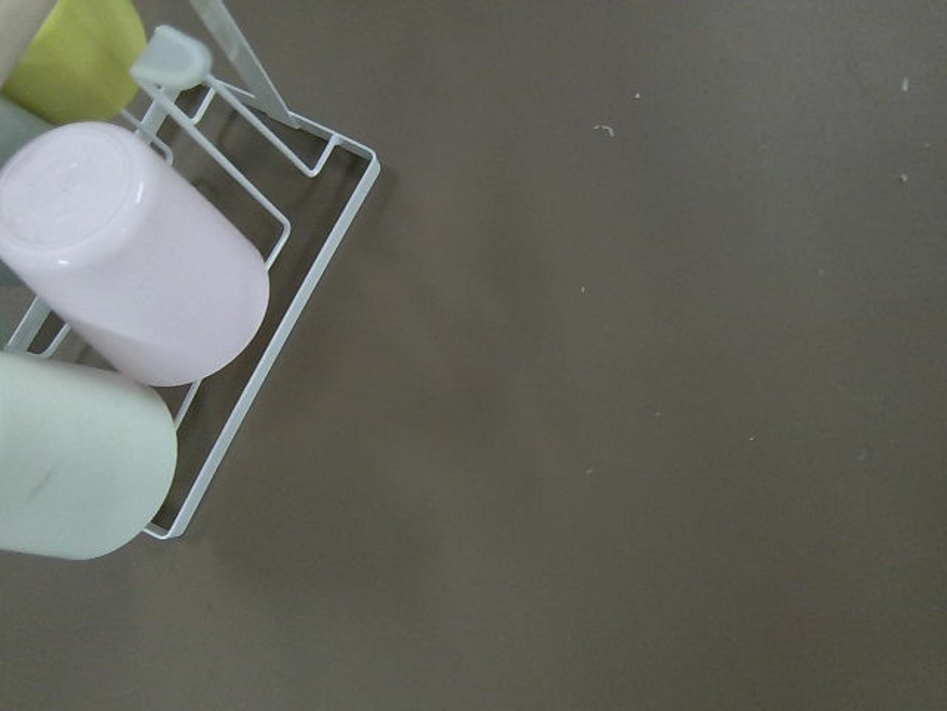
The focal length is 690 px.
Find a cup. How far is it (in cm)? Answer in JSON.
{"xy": [107, 233], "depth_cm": 23.1}
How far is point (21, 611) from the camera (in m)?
0.354
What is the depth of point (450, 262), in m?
0.377
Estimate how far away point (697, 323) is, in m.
0.366
